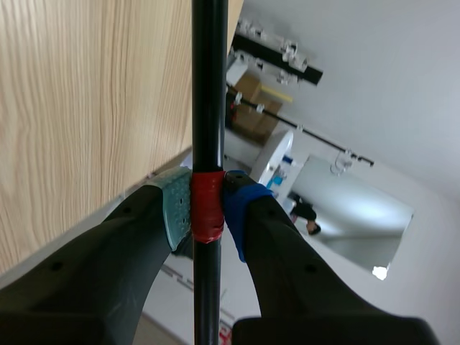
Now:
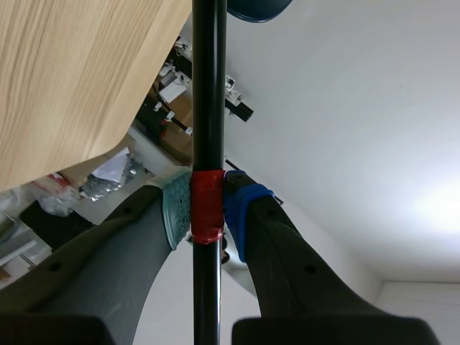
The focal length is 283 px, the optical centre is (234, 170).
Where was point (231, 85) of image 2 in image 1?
[294, 50]
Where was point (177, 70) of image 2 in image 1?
[235, 49]
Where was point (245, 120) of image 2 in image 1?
[316, 83]
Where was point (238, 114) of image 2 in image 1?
[307, 78]
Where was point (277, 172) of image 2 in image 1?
[359, 133]
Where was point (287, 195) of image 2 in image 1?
[375, 155]
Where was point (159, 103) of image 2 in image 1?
[226, 88]
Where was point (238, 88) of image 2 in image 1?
[302, 51]
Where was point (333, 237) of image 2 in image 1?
[439, 193]
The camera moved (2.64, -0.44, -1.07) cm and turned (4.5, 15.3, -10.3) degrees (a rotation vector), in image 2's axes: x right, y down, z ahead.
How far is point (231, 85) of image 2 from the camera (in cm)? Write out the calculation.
Same point in image 1: (294, 50)
Lens distortion: small
Corrected for the turn = (294, 50) rotated by (-4.5, -15.3, 10.3) degrees = (235, 84)
Shift in x = 235 − 231 = 4 px, too small to triangulate
Depth ≈ 163.7 cm
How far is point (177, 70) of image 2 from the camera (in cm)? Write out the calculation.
Same point in image 1: (235, 49)
Lens distortion: small
Corrected for the turn = (235, 49) rotated by (-4.5, -15.3, 10.3) degrees = (179, 67)
Shift in y = 67 − 70 = -3 px, too small to triangulate
Depth ≈ 181.7 cm
